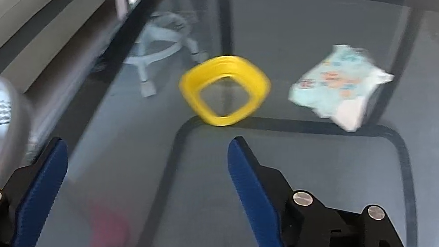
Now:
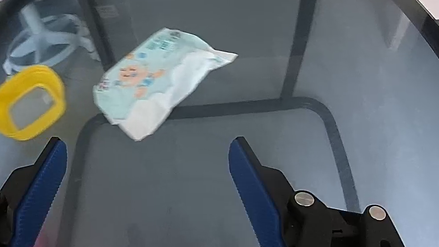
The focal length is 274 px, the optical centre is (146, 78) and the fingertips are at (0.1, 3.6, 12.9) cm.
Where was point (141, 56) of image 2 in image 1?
[337, 65]
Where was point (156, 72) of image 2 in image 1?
[354, 80]
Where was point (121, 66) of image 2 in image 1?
[321, 70]
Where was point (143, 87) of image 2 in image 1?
[346, 90]
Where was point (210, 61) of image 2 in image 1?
[378, 78]
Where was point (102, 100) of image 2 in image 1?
[304, 97]
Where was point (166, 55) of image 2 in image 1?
[357, 67]
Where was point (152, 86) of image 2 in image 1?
[354, 90]
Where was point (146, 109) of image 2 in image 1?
[351, 108]
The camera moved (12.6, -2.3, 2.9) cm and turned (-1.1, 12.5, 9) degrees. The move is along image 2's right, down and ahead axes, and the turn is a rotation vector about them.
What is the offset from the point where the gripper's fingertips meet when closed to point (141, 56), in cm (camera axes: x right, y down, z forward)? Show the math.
In image 1: (337, 65)
Lens distortion: too large to triangulate
Depth by eye ≈ 21.1 cm
Right of the camera = (x - centre x) * depth / focal length = (141 - 146) * 21.1 / 274 = -0.4 cm
Down from the camera = (y - centre y) * depth / focal length = (56 - 78) * 21.1 / 274 = -1.7 cm
Offset = (right, down, depth) - fingertips = (-0.4, -1.7, 21.1) - (0.1, 3.6, 12.9) = (-0.5, -5.3, 8.2) cm
Is that point where the fingertips would close? no
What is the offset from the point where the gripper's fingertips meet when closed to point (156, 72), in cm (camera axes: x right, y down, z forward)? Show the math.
In image 1: (354, 80)
Lens distortion: too large to triangulate
Depth by eye ≈ 19.4 cm
Right of the camera = (x - centre x) * depth / focal length = (156 - 146) * 19.4 / 274 = 0.7 cm
Down from the camera = (y - centre y) * depth / focal length = (72 - 78) * 19.4 / 274 = -0.4 cm
Offset = (right, down, depth) - fingertips = (0.7, -0.4, 19.4) - (0.1, 3.6, 12.9) = (0.6, -4.0, 6.5) cm
Is that point where the fingertips would close? no
